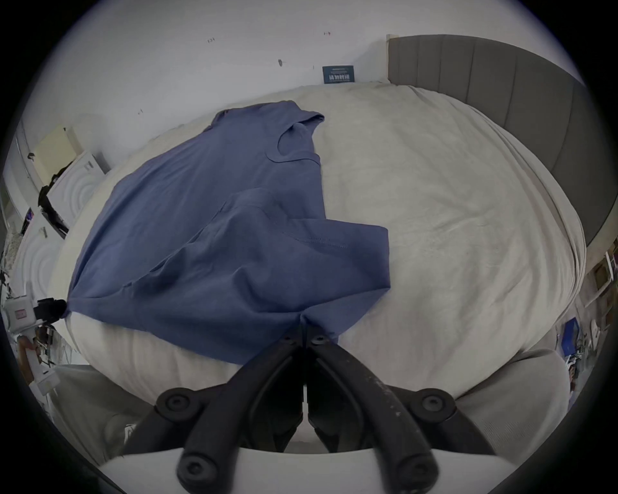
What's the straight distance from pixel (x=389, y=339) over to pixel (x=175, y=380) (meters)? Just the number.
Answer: 0.187
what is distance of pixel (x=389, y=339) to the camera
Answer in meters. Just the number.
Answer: 0.104
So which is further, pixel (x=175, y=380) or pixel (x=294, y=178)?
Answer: pixel (x=294, y=178)
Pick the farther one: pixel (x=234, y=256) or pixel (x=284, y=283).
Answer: pixel (x=234, y=256)
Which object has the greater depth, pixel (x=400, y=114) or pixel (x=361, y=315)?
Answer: pixel (x=400, y=114)
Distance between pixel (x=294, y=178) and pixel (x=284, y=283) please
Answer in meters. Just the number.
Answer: 0.125
